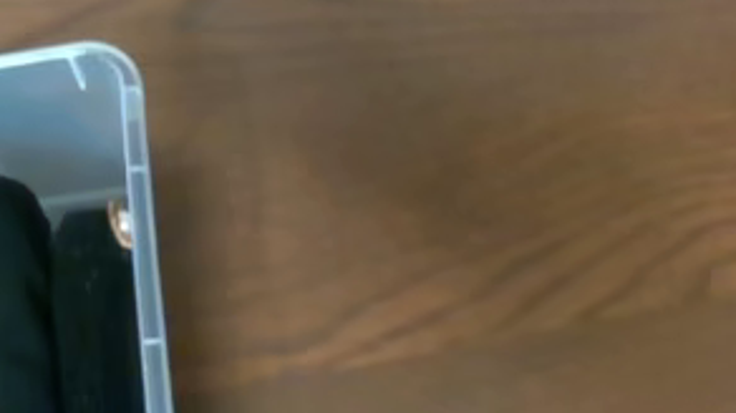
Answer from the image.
* **the spot at pixel (429, 119) ↔ the spot at pixel (447, 353) distance (cm):** 15
* **the spot at pixel (686, 270) depth (cm):** 50
* **camera range to the spot at pixel (495, 69) (cm):** 55
* **the spot at pixel (580, 36) depth from viewpoint (cm):** 57
* **farther target (the spot at pixel (59, 237), the spot at pixel (429, 119)):** spot at pixel (429, 119)
* **the spot at pixel (447, 217) range from camera (cm):** 51
* **the spot at pixel (447, 353) range from camera (cm):** 47
